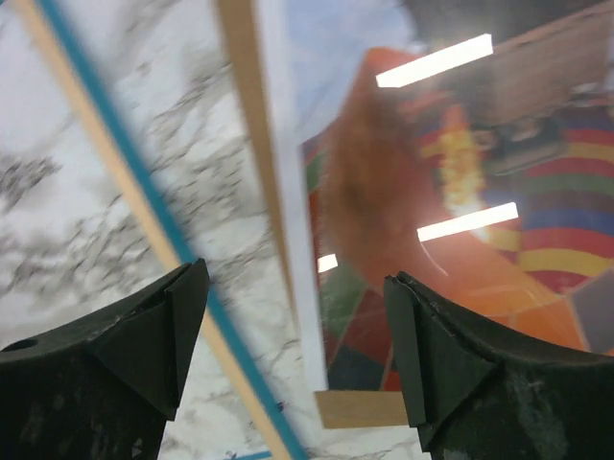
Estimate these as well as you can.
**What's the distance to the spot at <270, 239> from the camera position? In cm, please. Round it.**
Approx. 27cm.

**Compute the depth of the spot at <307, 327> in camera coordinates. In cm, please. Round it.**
Approx. 28cm.

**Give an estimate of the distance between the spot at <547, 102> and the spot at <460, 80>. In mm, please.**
Approx. 50mm.

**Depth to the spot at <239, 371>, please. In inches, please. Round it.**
Approx. 12in.

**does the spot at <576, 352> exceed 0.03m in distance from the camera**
Yes.

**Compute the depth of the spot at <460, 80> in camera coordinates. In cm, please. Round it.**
Approx. 21cm.

